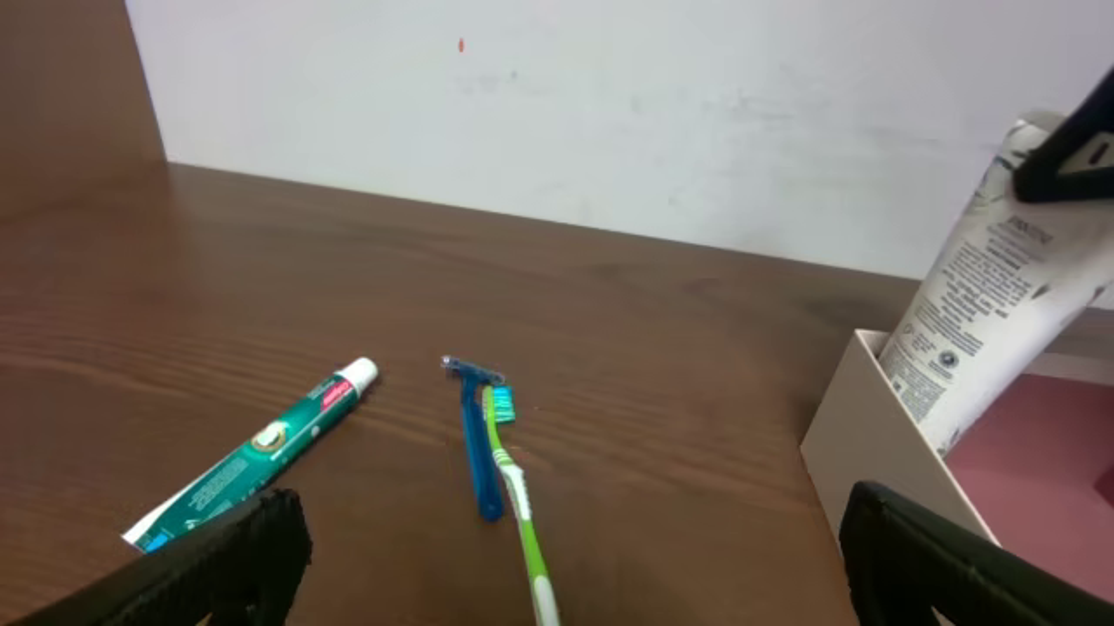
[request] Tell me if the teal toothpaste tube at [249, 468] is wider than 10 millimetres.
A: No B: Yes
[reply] B
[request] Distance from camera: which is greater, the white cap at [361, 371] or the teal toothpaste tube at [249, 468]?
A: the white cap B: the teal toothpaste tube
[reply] A
